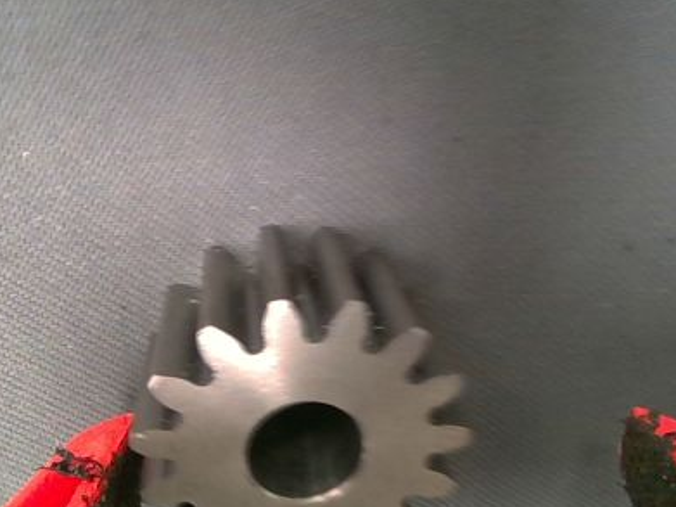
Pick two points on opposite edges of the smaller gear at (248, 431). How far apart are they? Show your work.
True size ≈ 3.9 cm
Opposite edges: (147, 497), (417, 323)
Size in the image = √((417 − 147)² + (497 − 323)²) = 321 px
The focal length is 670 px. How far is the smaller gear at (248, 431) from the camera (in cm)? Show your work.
Depth = focal length × true size ÷ size in the image = 670 × 3.9 ÷ 321 = 8.1 cm
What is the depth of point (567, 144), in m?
0.098
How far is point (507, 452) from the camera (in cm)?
11.9
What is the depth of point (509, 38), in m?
0.091
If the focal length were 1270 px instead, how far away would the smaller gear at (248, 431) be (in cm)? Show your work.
Depth = focal length × true size ÷ size in the image = 1270 × 3.9 ÷ 321 = 15.4 cm
